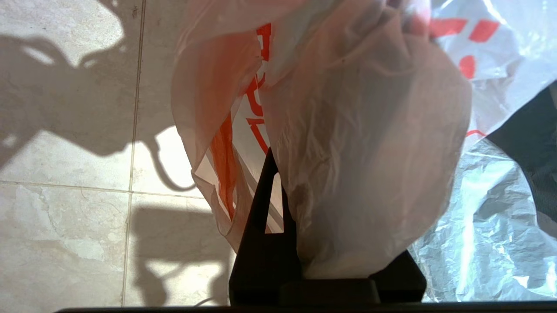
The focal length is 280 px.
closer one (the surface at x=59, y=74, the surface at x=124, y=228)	the surface at x=59, y=74
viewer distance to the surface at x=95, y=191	32.3 centimeters
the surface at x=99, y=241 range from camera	35.1 centimeters
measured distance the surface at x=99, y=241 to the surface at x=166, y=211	9.0 centimeters
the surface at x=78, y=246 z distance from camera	34.6 centimeters
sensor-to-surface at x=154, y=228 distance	36.1 centimeters
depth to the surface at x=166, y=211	35.6 centimeters
